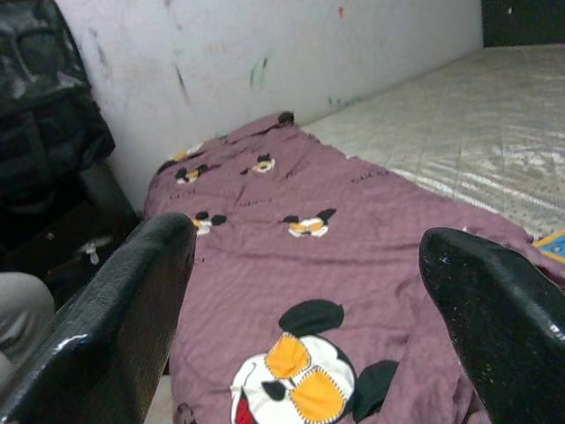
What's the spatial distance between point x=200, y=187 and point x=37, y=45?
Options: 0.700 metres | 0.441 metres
0.700 metres
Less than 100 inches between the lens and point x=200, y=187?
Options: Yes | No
Yes
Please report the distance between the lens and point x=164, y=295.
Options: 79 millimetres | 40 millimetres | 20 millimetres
79 millimetres
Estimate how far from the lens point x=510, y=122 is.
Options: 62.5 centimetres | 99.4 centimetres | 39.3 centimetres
99.4 centimetres
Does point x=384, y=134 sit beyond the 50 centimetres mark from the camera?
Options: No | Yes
Yes
